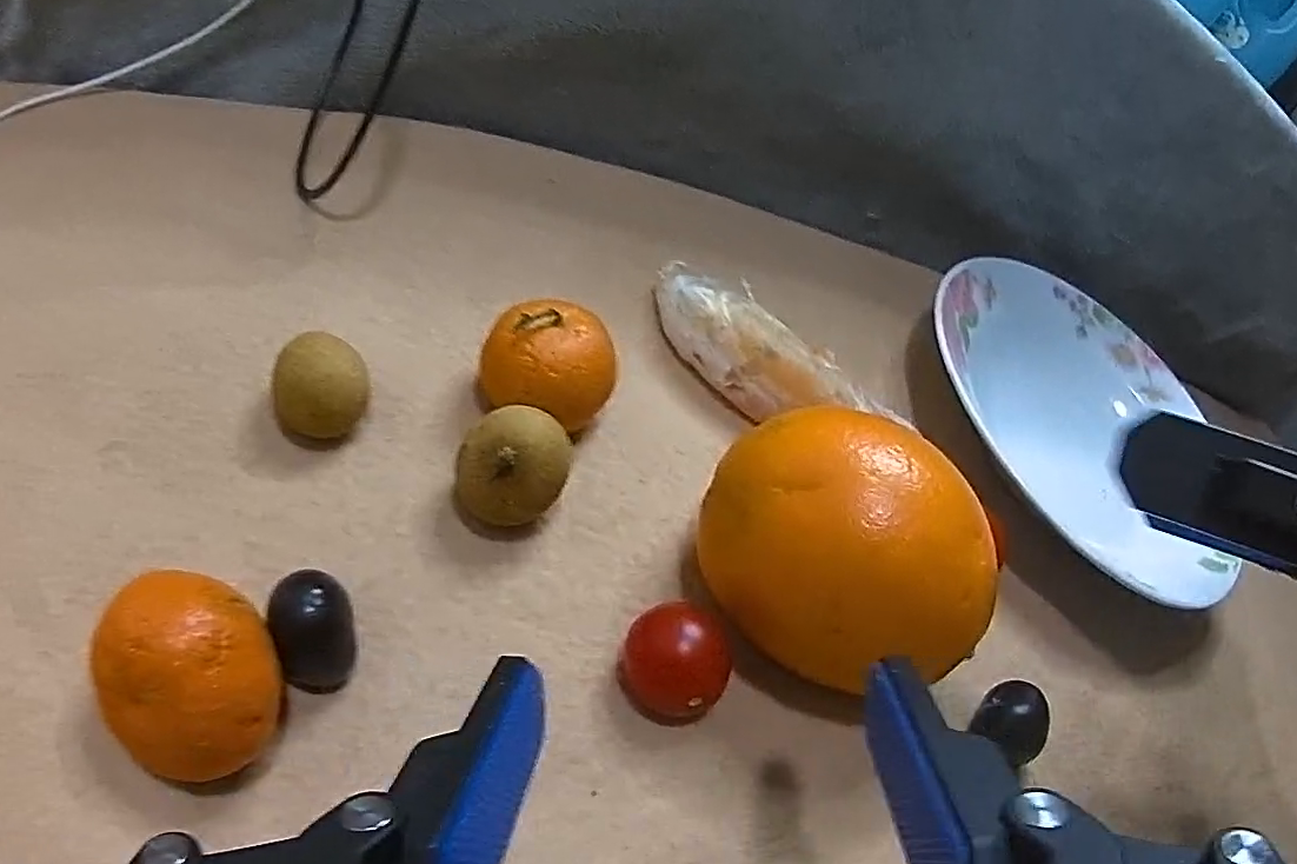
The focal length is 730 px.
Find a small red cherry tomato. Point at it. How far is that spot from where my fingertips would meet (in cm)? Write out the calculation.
Where the fingertips would meet: at (709, 673), depth ~ 13.1 cm
Small red cherry tomato: at (674, 658), depth ~ 15.0 cm
Forward = object depth - fingertip depth = 15.0 - 13.1 = 1.9 cm
Right of the fingertips ~ -0.7 cm
Down from the fingertips ~ 0.2 cm
Distance = sqrt(forward**2 + right**2 + down**2) = sqrt(1.9**2 + (-0.7)**2 + 0.2**2) = 2.0 cm
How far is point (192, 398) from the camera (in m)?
0.151
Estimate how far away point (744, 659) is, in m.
0.176
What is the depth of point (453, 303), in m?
0.203
